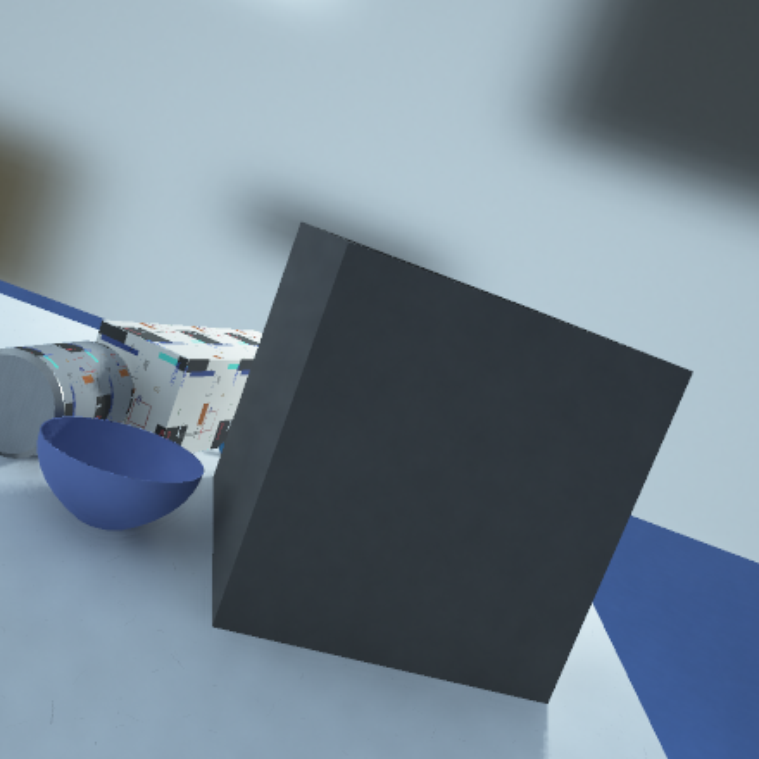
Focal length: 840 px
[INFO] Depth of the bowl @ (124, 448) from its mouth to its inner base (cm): 4.3
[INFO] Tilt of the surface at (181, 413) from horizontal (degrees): 90
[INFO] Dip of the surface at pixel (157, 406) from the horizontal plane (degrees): 90
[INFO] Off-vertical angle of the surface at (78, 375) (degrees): 48
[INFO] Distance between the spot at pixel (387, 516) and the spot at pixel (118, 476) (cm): 15.5
